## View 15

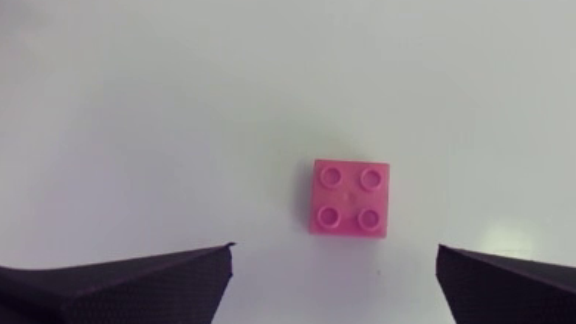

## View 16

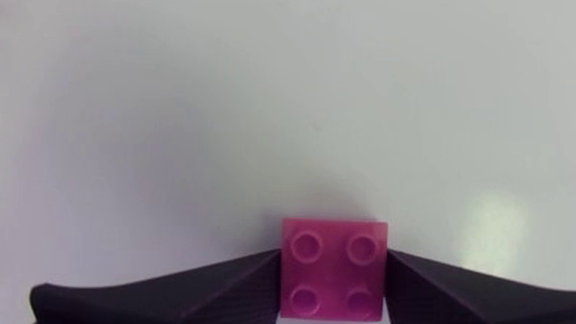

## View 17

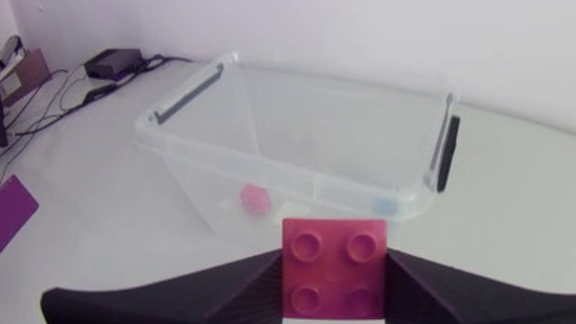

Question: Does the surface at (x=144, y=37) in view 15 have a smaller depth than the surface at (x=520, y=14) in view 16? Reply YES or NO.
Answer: NO

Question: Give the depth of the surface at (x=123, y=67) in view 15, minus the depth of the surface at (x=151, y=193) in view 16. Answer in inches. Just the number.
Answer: 2.7

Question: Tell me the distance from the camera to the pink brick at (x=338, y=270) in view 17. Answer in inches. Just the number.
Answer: 3.7

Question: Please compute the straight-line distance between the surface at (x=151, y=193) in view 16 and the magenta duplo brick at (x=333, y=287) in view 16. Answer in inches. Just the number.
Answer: 3.1

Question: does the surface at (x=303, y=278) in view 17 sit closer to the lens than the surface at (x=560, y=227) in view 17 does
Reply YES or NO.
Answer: YES

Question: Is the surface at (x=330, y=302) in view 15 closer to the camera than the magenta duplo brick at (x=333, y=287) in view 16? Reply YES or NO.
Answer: NO

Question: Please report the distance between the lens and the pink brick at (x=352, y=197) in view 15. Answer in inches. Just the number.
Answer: 5.3

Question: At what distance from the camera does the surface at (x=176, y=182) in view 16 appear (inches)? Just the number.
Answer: 5.0

